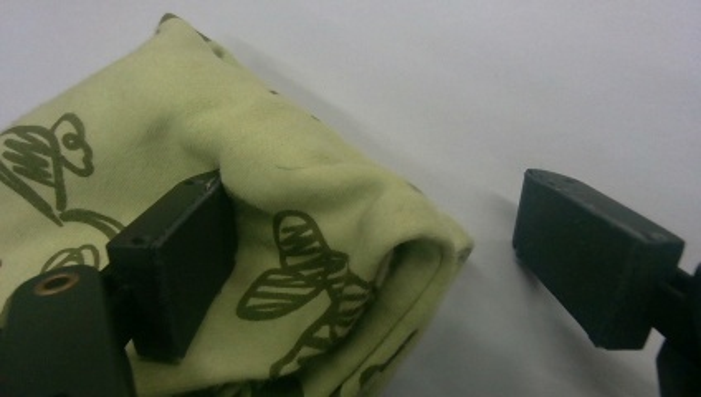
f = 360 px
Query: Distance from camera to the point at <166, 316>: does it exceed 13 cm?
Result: no
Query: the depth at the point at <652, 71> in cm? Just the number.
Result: 11.7
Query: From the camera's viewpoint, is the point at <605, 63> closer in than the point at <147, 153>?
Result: no
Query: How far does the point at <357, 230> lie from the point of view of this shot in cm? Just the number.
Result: 8.4
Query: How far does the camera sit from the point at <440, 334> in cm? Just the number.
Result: 9.1
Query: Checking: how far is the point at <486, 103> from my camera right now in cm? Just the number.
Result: 12.2
